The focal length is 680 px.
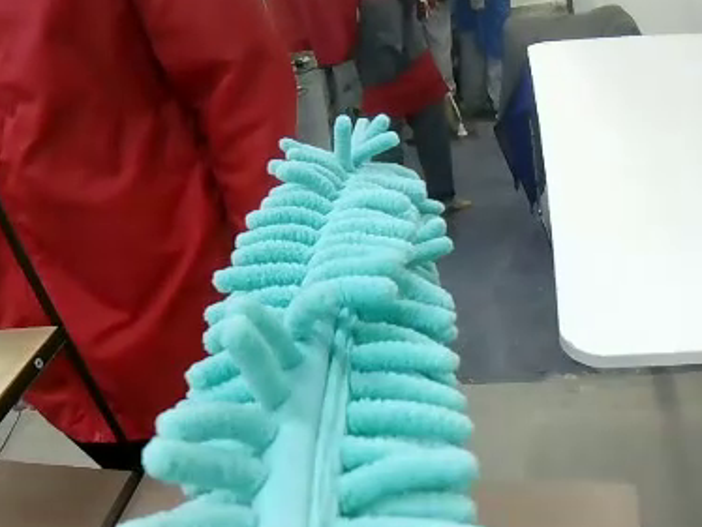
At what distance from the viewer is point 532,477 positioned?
1.489 m

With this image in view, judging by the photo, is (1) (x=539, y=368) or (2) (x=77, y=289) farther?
(1) (x=539, y=368)

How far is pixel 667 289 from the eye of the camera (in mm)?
611

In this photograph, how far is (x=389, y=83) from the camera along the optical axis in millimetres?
2369

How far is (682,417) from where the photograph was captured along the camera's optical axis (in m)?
1.527

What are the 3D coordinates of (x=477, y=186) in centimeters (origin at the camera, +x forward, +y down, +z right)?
(285.2, -33.4, 54.4)

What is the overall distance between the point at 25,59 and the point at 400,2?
6.266 ft

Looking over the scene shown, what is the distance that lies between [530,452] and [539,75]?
0.876 metres

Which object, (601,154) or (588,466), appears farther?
(588,466)

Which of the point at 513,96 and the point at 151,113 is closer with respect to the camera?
the point at 151,113

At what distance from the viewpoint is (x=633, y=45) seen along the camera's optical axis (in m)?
1.369

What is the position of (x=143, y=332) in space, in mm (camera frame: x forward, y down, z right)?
(648, 68, -207)

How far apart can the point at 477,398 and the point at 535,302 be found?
1.553 feet

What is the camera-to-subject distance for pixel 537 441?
158.0 cm

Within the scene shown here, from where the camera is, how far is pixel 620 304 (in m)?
0.610

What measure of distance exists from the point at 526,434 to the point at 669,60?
3.098 ft

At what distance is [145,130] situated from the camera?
0.615 m
